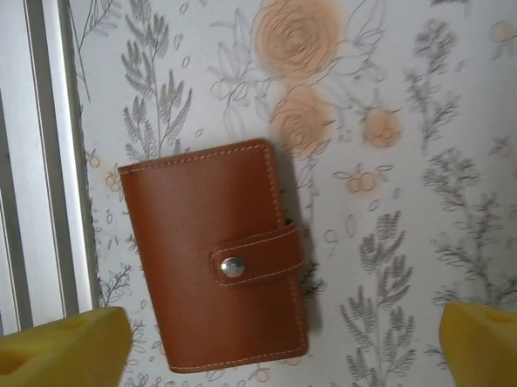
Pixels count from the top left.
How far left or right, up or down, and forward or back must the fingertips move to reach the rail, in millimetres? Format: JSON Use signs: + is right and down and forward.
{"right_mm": -126, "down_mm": -13, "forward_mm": 101}
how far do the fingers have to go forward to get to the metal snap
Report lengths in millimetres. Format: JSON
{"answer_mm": 52}
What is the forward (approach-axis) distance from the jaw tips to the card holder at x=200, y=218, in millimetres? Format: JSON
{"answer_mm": 64}
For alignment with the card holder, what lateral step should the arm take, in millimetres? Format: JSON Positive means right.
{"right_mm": -37}
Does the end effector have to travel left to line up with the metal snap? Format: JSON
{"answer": true}
